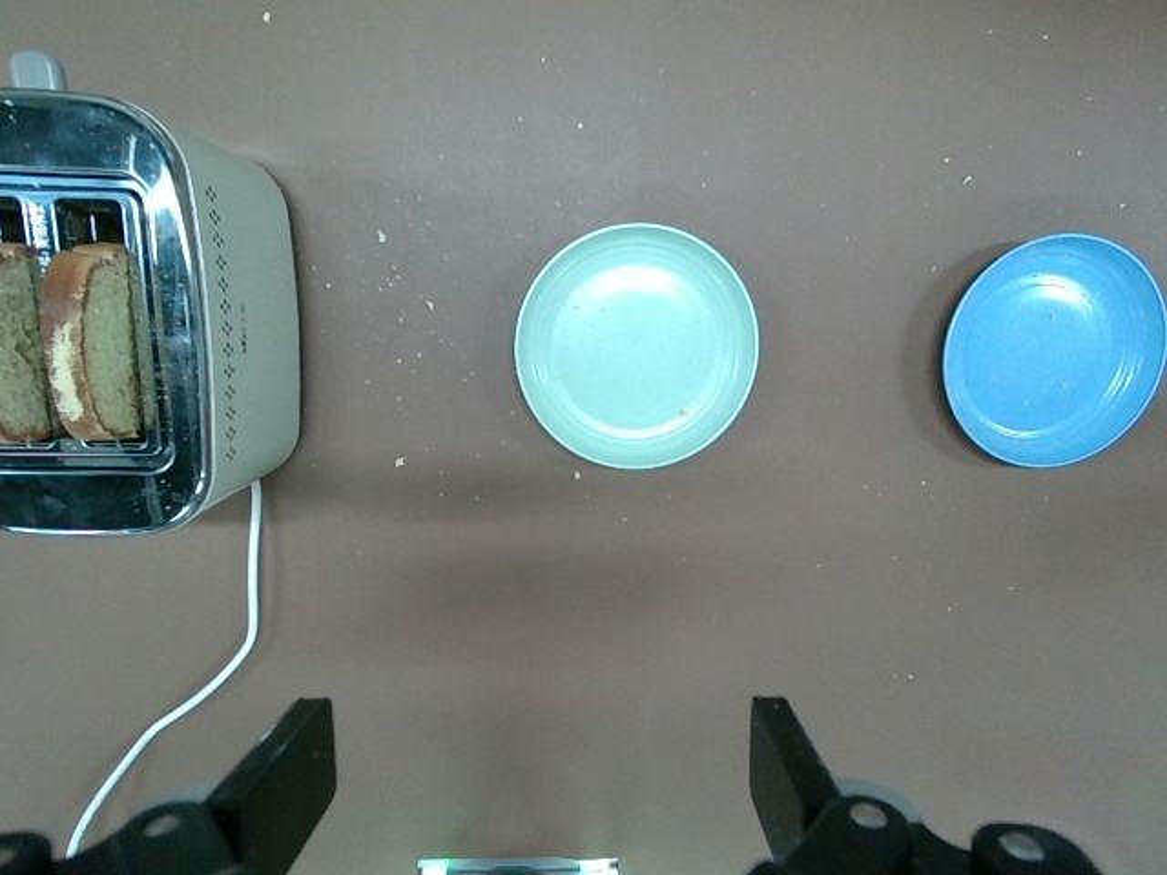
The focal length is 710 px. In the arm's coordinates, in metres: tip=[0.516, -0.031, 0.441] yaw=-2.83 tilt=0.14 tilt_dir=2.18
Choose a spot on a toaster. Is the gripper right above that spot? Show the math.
Toaster: pixel (95, 172)
Going straight down, the gripper lands at: (554, 404)
Offset right in the image: about -0.241 m
Offset up in the image: about 0.163 m
Image right, in the arm's axes = (cos(yaw), sin(yaw)) = (cos(-2.83), sin(-2.83)) = (-0.952, -0.307)
Image up, in the arm's axes = (-sin(yaw), cos(yaw)) = (0.307, -0.952)
Move = offset right * image right + offset up * image up = -0.241 * (-0.952, -0.307) + 0.163 * (0.307, -0.952) = (0.279, -0.081) m
Target = tip + move = (0.516, -0.031) + (0.279, -0.081) = (0.795, -0.112) m
Distance to move = sqrt(0.279^2 + (-0.081)^2) = 0.291 m
Lined up (within 0.02 m)? 0.291 >= 0.02, so no
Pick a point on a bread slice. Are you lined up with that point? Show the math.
Bread slice: pixel (92, 281)
Going straight down, the gripper lands at: (554, 404)
Offset right in the image: about -0.232 m
Offset up in the image: about 0.104 m
Image right, in the arm's axes = (cos(yaw), sin(yaw)) = (cos(-2.83), sin(-2.83)) = (-0.952, -0.307)
Image up, in the arm's axes = (-sin(yaw), cos(yaw)) = (0.307, -0.952)
Move = offset right * image right + offset up * image up = -0.232 * (-0.952, -0.307) + 0.104 * (0.307, -0.952) = (0.253, -0.028) m
Target = tip + move = (0.516, -0.031) + (0.253, -0.028) = (0.769, -0.059) m
Distance to move = sqrt(0.253^2 + (-0.028)^2) = 0.255 m
Lined up (within 0.02 m)? 0.255 >= 0.02, so no
